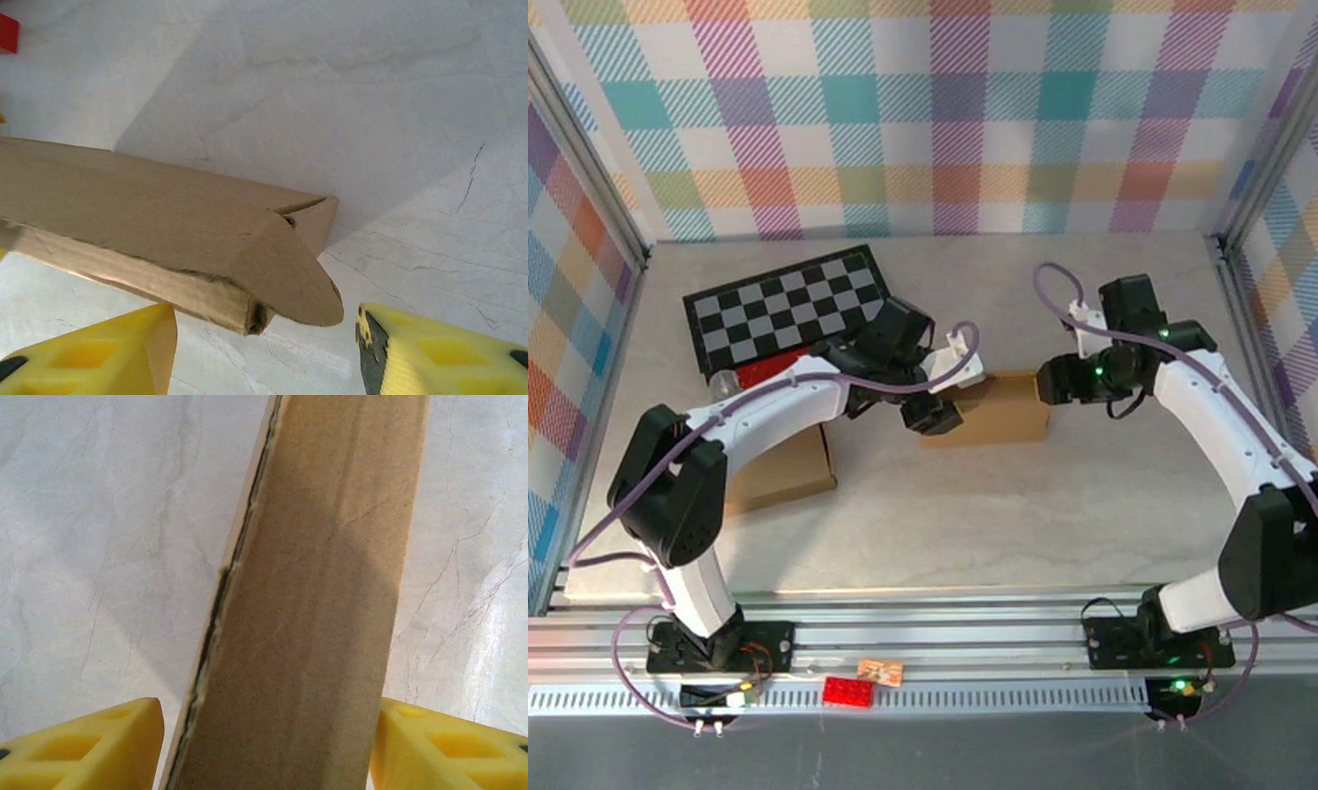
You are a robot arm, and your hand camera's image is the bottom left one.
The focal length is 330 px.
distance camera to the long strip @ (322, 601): 73mm
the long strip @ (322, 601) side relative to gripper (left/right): right
